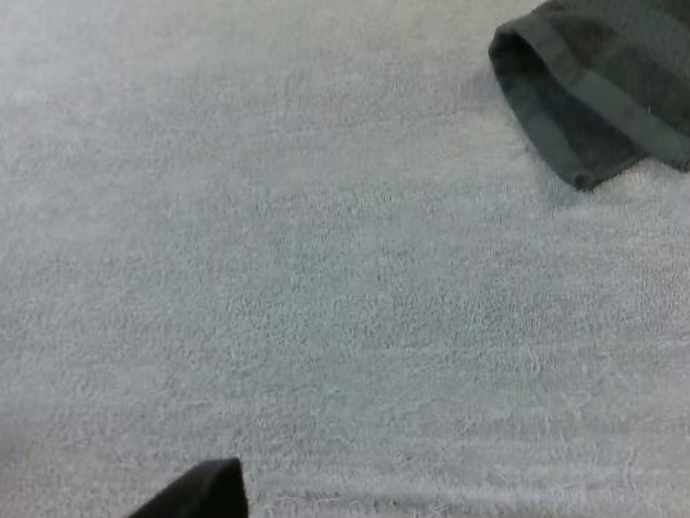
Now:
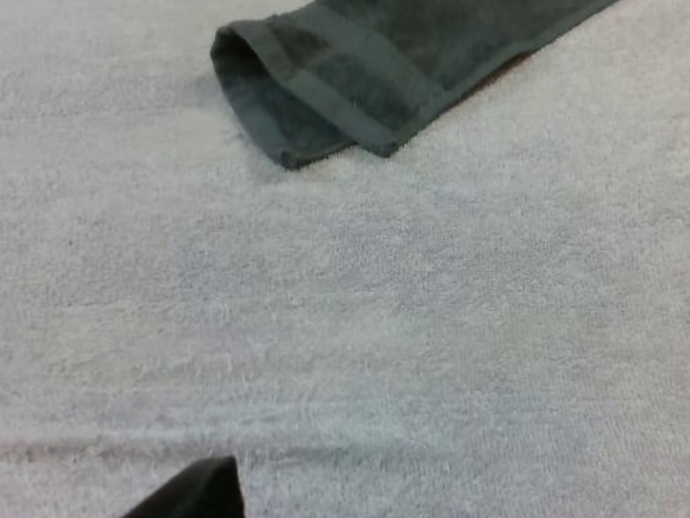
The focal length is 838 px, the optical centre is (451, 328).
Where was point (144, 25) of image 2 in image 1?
[411, 9]
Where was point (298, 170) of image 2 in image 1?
[591, 190]
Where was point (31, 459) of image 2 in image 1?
[378, 510]
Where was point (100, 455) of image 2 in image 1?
[439, 512]
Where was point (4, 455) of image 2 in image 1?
[354, 505]
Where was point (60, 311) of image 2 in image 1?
[380, 354]
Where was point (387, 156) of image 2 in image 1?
[687, 170]
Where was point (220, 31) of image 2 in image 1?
[499, 30]
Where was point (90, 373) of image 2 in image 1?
[417, 423]
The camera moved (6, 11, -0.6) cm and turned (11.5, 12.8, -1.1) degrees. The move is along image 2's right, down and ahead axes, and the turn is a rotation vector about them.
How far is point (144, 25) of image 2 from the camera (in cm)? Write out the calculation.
Match in image 1: (411, 9)
Lens distortion: small
With the camera's turn undone = (411, 9) rotated by (-11.5, -12.8, 1.1) degrees = (230, 181)
Disparity in y = 181 - 25 = 156 px
Pixels from centre = 181 - 328 = -147 px
Depth = (focal length * move down - pixels from centre * move ahead) / disparity = (838 * 11 - (-147) * (-0.6)) / 156 = (9218 - 88.2) / 156 = 9129.8 / 156 = 58.5 cm
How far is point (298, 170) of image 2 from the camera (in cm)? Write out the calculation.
Match in image 1: (591, 190)
Lens distortion: small
With the camera's turn undone = (591, 190) rotated by (-11.5, -12.8, 1.1) degrees = (402, 362)
Disparity in y = 362 - 170 = 192 px
Pixels from centre = 362 - 328 = 34 px
Depth = (focal length * move down - pixels from centre * move ahead) / disparity = (838 * 11 - 34 * (-0.6)) / 192 = (9218 - (-20.4)) / 192 = 9238.4 / 192 = 48.1 cm
